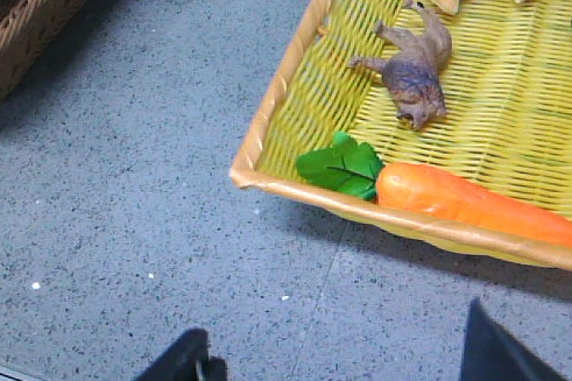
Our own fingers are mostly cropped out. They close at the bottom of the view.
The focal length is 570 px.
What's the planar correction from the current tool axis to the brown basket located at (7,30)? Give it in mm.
Shift 225 millimetres to the left and 46 millimetres up.
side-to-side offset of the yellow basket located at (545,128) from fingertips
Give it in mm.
147 millimetres to the right, roughly.
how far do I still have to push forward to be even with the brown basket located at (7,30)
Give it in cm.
About 31.4 centimetres along the axis.
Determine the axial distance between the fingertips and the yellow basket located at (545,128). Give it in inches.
Approximately 11.9 inches.
